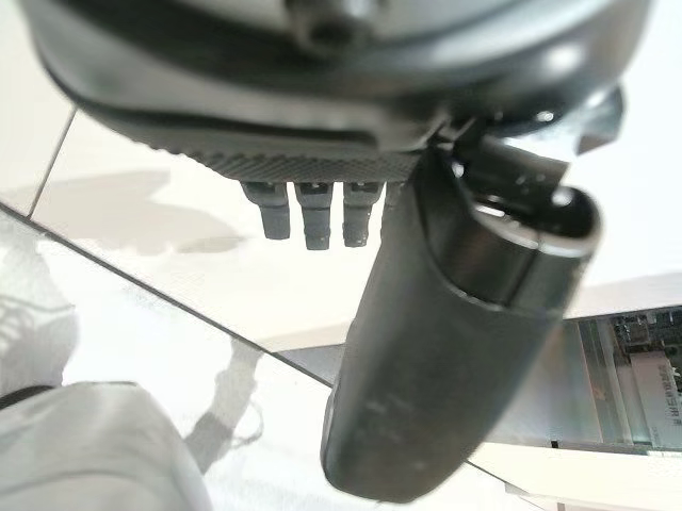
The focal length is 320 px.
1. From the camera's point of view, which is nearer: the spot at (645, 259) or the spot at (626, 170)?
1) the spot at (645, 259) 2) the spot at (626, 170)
2
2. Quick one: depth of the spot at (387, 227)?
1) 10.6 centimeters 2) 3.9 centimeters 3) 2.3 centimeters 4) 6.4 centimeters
4
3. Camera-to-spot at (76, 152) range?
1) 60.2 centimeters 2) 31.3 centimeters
2
